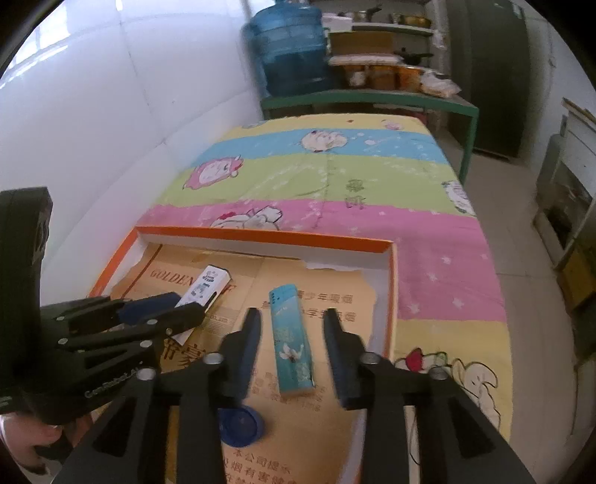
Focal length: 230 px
Query: Along the camera's axes, how far is it from the blue cap at (241,426) to the teal lighter at (292,348) in each of left/right, up/down and forward/back?
[A] left: 3 cm, up: 5 cm, forward: 3 cm
[B] right: 3 cm, up: 5 cm, forward: 3 cm
[C] left: 3 cm, down: 5 cm, forward: 3 cm
[D] right: 3 cm, down: 5 cm, forward: 3 cm
Result: [B]
Query: Looking at this image, is the teal lighter narrow enough for a gripper whose fingers open to 6 cm?
[A] Yes
[B] No
Result: [A]
